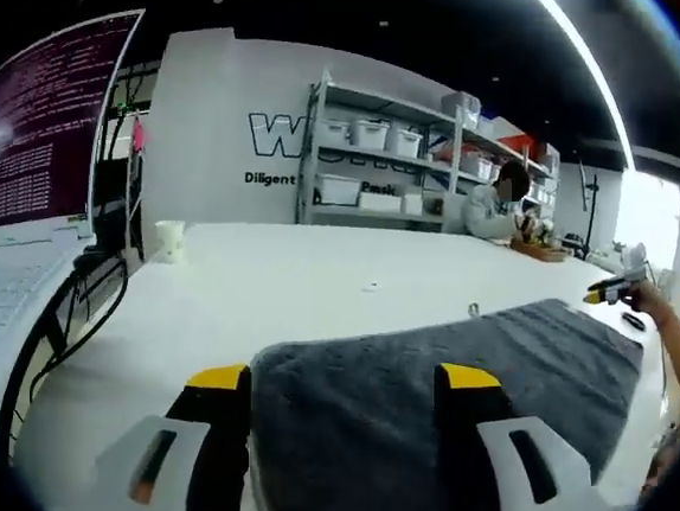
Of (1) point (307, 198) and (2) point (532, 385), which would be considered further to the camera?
(1) point (307, 198)

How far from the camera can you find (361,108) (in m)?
2.47

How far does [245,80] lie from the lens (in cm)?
201.2

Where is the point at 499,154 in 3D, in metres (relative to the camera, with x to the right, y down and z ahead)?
(2.475, -1.573, 3.112)

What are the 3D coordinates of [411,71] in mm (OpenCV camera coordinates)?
(937, -2410, 2556)

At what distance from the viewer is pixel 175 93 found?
1.73m

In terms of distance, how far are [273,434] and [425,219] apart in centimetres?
263.0

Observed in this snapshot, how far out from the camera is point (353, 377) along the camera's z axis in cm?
22.3

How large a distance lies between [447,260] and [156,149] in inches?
102.95

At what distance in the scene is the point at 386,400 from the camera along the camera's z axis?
0.644ft

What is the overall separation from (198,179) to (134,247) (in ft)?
3.13

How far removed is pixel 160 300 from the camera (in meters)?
0.32

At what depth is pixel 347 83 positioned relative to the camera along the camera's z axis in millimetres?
2390

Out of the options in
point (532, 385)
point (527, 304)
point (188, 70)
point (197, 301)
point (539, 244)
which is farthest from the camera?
point (188, 70)

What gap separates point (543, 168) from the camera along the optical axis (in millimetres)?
3062

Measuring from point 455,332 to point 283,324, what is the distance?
0.782ft

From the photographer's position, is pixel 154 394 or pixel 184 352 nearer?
pixel 154 394
